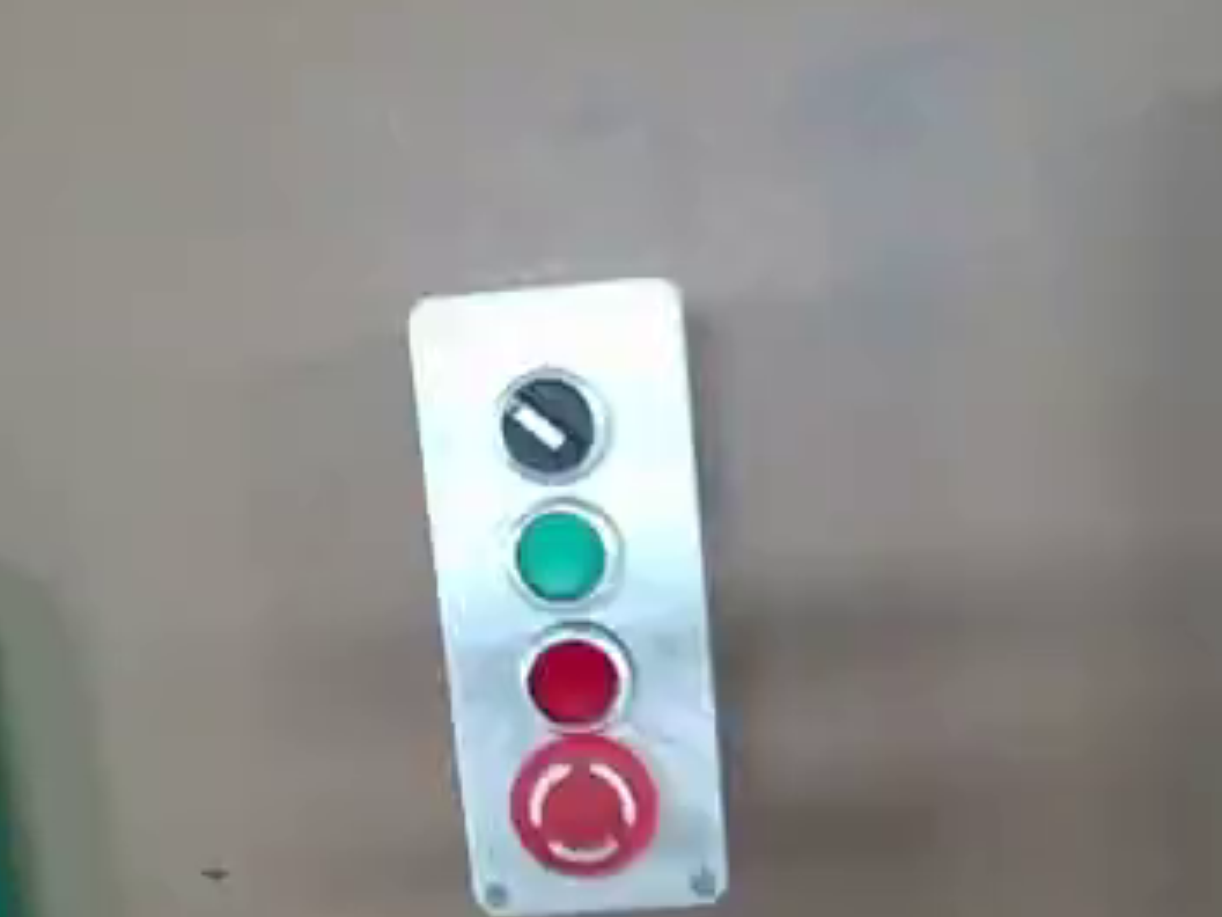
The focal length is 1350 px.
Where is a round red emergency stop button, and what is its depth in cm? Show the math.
Position in the image: (581, 800)
Opposite edges: (512, 807), (657, 807)
Span in the image = 657 - 512 = 145 px
Actual span ≈ 3.8 cm
Distance from the camera = focal length × actual span / span in the image = 1350 × 3.8 / 145 = 35.4 cm
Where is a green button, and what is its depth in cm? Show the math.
Position in the image: (557, 547)
Opposite edges: (515, 557), (605, 557)
Span in the image = 605 - 515 = 90 px
Actual span ≈ 2.3 cm
Distance from the camera = focal length × actual span / span in the image = 1350 × 2.3 / 90 = 34.5 cm
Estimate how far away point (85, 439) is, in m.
0.426
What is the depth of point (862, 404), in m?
0.410
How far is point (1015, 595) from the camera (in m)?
0.418
